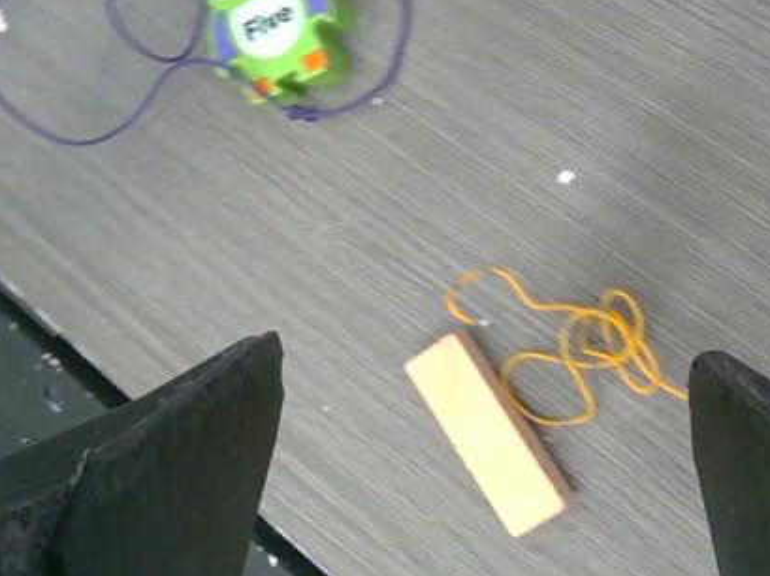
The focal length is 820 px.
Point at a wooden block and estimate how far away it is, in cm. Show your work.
Pixel: (450, 373)
Edges: (434, 346), (546, 520)
Apparent size = sqrt((546 - 434)**2 + (520 - 346)**2) = 207 px
Actual size ~ 7.5 cm
Depth = focal length * actual size / apparent size = 820 * 7.5 / 207 = 29.7 cm
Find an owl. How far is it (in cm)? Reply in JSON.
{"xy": [279, 16], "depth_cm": 30.7}
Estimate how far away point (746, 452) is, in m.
0.115
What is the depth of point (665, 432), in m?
0.291
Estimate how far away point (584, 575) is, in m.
0.304
